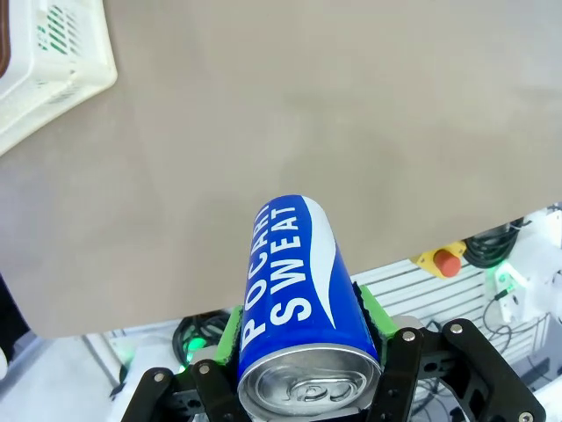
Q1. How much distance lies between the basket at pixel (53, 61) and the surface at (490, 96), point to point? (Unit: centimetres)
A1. Approx. 51.8 cm.

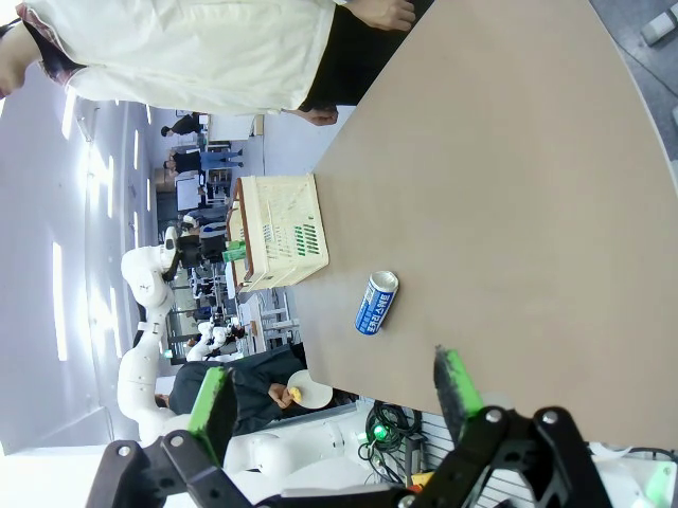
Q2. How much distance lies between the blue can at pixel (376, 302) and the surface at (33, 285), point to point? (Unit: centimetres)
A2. Approx. 258.7 cm.

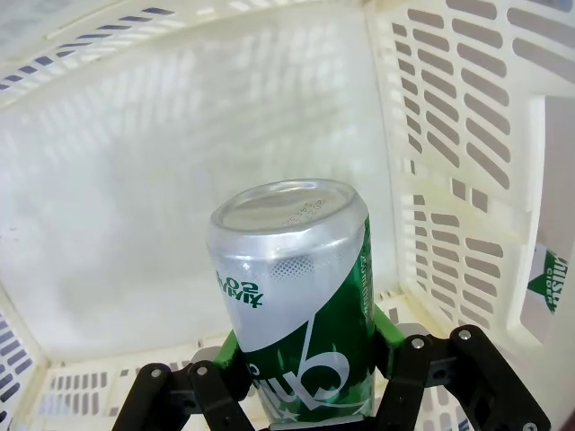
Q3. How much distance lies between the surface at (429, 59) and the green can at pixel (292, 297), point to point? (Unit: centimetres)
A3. Approx. 14.0 cm.

